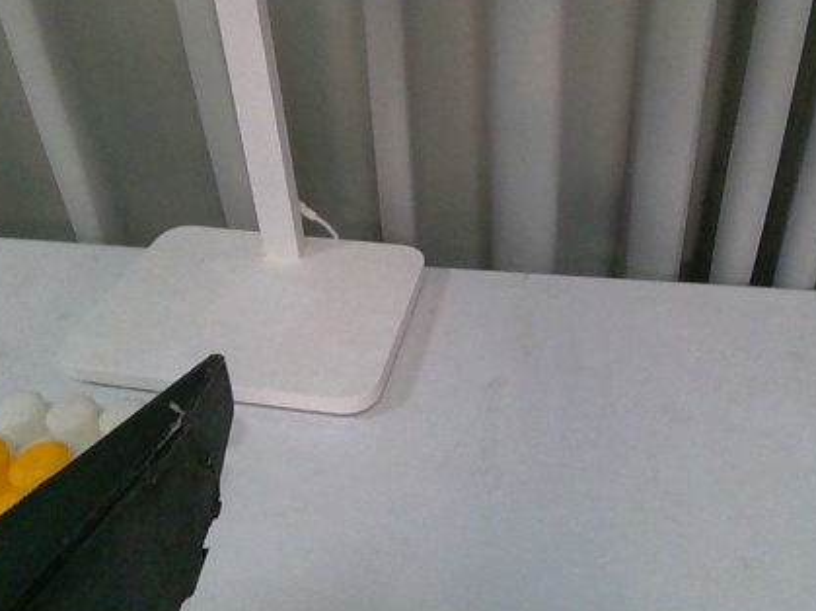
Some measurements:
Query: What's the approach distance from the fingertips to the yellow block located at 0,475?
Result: 201 millimeters
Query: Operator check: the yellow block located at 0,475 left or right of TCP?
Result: Left
